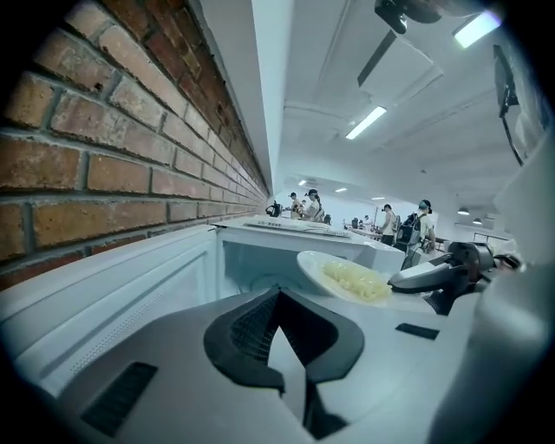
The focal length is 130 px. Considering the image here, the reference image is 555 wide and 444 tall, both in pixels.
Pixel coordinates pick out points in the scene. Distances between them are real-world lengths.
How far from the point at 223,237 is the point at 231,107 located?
0.534 metres

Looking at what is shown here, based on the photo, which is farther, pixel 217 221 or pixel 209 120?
pixel 217 221

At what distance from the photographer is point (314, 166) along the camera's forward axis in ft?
10.821

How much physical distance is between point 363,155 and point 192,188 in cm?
419.3

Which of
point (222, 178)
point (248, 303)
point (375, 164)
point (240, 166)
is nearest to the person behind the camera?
point (248, 303)

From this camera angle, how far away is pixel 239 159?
2.226ft

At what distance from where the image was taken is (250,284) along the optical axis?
41.1 cm

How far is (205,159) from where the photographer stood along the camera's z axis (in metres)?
0.350

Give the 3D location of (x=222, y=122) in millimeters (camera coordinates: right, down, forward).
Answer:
(-202, -370, 391)

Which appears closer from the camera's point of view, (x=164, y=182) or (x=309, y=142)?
(x=164, y=182)

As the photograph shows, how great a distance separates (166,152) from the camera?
0.199m

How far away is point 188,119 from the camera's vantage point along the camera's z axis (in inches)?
9.02

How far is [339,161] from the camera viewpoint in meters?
3.186

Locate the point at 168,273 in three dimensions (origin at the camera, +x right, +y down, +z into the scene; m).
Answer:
(-0.135, 0.062, 0.129)

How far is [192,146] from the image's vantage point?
27.5 centimetres

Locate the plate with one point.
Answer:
(314,265)

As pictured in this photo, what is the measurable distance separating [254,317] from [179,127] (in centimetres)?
36.8

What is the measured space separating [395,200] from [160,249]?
4976 mm
